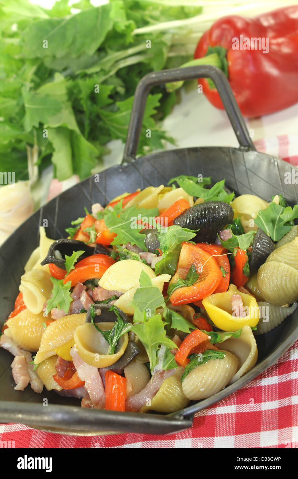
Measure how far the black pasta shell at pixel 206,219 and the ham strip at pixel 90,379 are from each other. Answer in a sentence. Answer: That's roughly 10.3 cm.
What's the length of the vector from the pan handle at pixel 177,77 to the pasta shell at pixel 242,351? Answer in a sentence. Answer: My estimate is 18.5 cm.
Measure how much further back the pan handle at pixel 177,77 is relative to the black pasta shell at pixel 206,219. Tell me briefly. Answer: 6.3 cm.
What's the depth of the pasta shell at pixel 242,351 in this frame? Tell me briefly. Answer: Somewhere near 27.6 cm.
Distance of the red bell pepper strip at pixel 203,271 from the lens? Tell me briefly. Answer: Roughly 28.7 cm from the viewpoint.
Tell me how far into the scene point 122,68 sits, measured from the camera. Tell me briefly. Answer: 52.7 cm.
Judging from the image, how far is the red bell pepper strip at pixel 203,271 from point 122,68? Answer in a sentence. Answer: It comes to 30.3 cm.
